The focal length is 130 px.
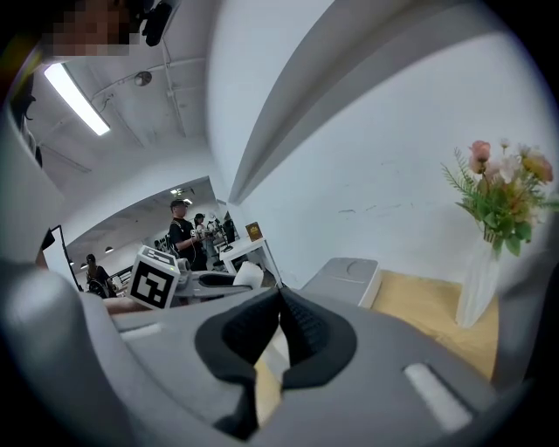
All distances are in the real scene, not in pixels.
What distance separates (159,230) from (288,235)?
17.391ft

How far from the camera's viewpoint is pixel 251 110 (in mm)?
521

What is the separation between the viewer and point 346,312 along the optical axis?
62mm

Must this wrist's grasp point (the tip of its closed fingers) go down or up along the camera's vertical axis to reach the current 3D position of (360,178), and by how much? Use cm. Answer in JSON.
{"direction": "up", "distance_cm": 20.7}

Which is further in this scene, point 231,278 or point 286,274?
point 286,274

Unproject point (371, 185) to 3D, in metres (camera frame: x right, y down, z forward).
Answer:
(0.309, -0.124, 0.381)

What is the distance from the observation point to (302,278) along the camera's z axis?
3.783 feet

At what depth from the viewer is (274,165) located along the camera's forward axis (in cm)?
87.3

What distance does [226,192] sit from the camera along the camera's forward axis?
8.555ft

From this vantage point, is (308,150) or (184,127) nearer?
(308,150)

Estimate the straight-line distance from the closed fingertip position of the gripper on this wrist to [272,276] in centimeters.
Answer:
233.7

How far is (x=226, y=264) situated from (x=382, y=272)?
5.106ft

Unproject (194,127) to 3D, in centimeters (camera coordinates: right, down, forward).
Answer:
(-180.2, -200.4, 214.8)

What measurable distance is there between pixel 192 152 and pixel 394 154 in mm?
3309

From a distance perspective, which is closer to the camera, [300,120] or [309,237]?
[300,120]

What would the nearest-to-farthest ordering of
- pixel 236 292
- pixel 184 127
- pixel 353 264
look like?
pixel 236 292, pixel 353 264, pixel 184 127

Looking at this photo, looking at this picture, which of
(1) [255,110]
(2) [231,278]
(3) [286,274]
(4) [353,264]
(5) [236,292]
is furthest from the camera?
(3) [286,274]

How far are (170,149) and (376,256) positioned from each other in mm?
3667

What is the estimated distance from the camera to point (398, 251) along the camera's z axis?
1.166 feet

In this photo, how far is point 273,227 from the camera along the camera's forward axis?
52.00 inches

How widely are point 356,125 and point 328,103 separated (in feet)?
0.490

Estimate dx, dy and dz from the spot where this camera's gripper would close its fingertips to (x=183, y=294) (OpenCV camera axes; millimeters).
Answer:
(-139, 58, 54)

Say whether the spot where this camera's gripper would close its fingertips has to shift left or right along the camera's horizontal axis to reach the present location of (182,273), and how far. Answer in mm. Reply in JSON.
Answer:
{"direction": "left", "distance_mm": 160}

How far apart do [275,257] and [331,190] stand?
4.277 ft

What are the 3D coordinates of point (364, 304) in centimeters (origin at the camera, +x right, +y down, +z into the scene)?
(23.1, 22.3, 28.6)

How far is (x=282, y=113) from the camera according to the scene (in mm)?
523

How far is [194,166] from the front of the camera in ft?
7.817
